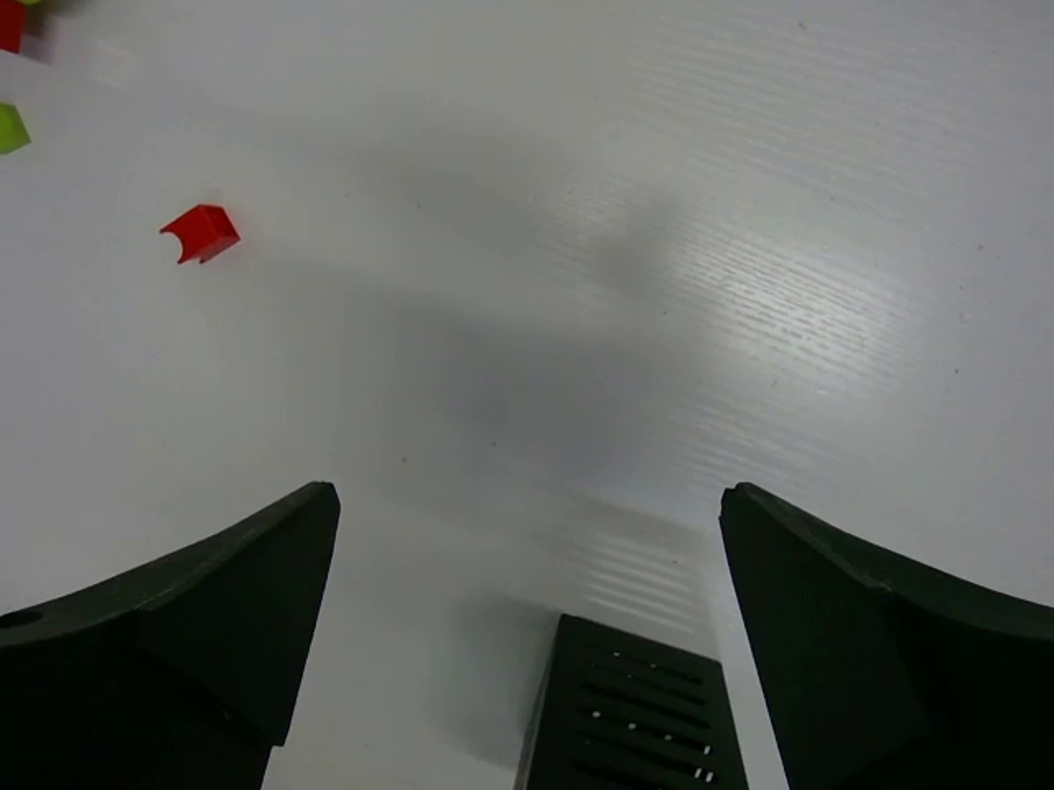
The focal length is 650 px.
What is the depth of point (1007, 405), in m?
0.247
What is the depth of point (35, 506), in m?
0.321
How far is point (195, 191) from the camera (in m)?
0.275
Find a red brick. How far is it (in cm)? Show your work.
Location: (200, 232)
Edges: (179, 246), (229, 217)
Size in the image = √((229 - 179)² + (246 - 217)²) = 58 px
True size ≈ 2.3 cm
Distance from the camera = focal length × true size / size in the image = 650 × 2.3 / 58 = 25.8 cm
